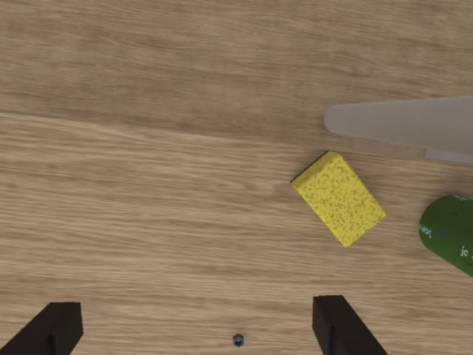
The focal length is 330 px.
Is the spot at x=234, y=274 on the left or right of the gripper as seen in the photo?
right
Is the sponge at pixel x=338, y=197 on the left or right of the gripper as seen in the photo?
right
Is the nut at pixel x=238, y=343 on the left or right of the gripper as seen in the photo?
right
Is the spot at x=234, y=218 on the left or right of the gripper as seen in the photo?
right
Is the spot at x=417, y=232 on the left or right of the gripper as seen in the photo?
right
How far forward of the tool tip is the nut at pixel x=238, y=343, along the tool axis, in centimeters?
26.0cm
